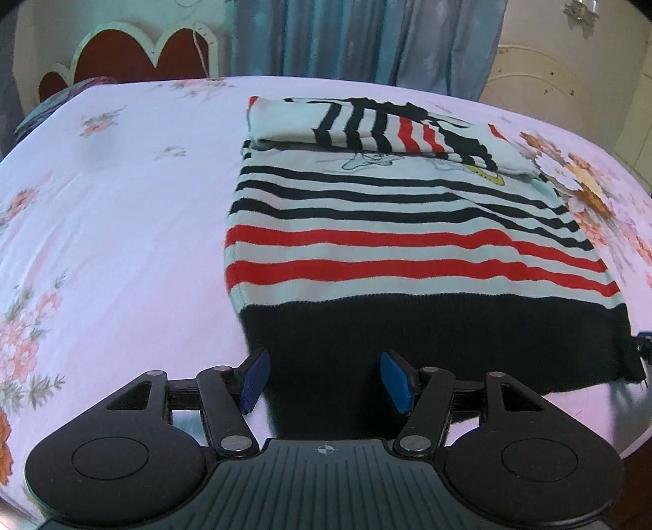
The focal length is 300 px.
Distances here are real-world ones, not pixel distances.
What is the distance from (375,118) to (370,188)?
0.619 ft

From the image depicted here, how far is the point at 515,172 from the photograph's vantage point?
0.389 m

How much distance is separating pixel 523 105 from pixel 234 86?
206.0 centimetres

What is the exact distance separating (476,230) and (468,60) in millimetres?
1746

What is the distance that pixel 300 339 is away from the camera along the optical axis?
186 millimetres

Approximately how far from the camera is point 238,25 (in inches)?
46.21

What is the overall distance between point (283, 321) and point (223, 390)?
0.109m

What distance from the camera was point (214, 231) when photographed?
24.4cm

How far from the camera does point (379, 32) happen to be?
126.3cm

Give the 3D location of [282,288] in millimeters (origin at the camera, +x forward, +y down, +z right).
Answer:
(209, 5, -31)

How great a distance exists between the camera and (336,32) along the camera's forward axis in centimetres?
125.6

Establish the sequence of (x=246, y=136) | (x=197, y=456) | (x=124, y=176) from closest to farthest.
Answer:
1. (x=197, y=456)
2. (x=124, y=176)
3. (x=246, y=136)

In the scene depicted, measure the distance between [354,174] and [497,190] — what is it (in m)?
0.197

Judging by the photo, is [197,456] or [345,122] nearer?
[197,456]

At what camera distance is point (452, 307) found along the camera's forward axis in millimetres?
214

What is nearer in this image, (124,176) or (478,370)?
(478,370)

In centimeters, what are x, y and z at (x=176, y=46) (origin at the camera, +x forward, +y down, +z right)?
(120.8, -136.1, -87.2)

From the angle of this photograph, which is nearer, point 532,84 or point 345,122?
point 345,122

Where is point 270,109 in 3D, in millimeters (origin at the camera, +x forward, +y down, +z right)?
(425, -274, -90)

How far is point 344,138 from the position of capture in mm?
358

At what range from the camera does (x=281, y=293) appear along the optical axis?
0.206 m

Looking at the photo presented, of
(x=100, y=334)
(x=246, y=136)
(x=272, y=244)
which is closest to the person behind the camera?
(x=100, y=334)

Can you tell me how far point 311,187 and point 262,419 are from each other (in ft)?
0.742
